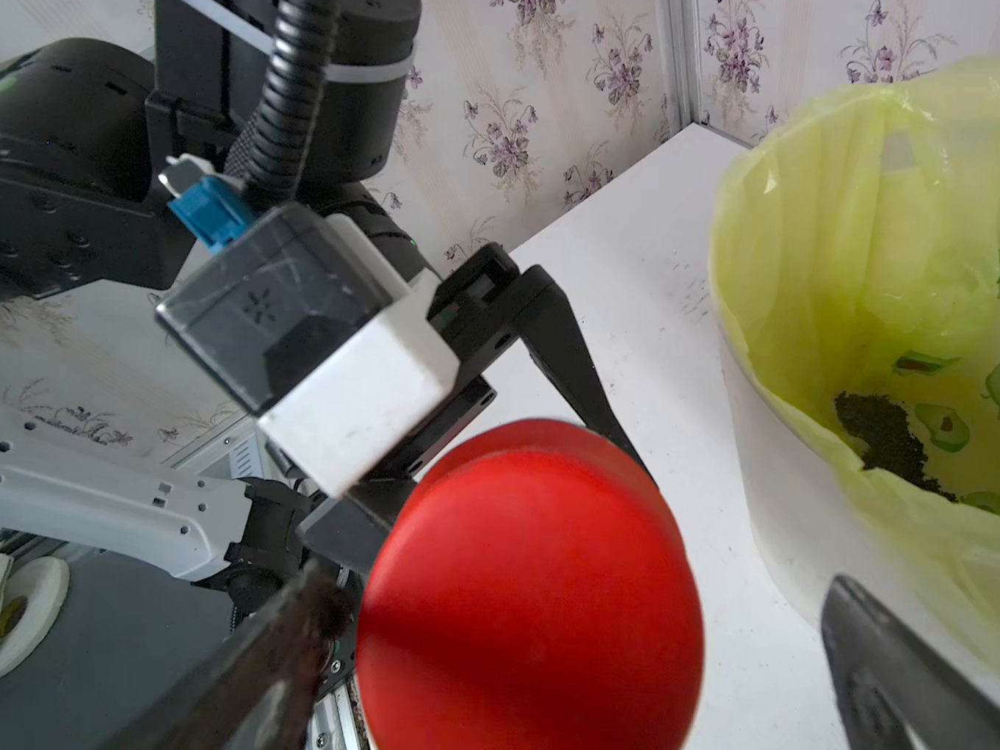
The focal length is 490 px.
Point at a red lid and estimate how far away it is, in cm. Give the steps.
Pixel: (532, 613)
Opposite edges: (366, 592), (696, 592)
Apparent span = 696 − 366 = 330 px
Actual span ≈ 6.2 cm
Distance from the camera = focal length × actual span ÷ apparent span = 490 × 6.2 ÷ 330 = 9.2 cm
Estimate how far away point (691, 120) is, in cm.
86.6
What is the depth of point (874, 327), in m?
0.38
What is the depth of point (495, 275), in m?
0.18
